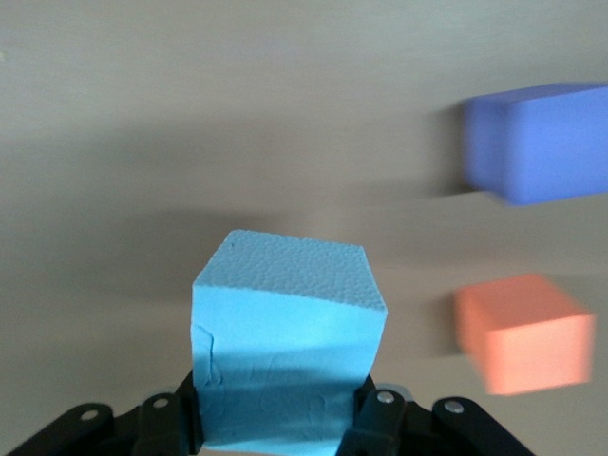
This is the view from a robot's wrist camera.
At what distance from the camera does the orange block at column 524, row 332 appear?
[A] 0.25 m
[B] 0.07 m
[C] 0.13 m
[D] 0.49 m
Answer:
A
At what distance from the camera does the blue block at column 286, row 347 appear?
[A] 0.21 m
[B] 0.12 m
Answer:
B
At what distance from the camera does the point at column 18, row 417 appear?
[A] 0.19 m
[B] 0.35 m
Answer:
B
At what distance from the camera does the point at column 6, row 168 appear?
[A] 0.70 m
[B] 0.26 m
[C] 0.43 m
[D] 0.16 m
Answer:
B
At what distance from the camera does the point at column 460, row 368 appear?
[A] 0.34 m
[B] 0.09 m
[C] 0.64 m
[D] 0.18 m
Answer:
A
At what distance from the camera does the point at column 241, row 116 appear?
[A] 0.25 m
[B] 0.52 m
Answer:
A
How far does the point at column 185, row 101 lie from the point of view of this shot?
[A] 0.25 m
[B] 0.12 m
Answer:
A
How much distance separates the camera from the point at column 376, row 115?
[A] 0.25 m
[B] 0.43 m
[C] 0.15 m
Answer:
A
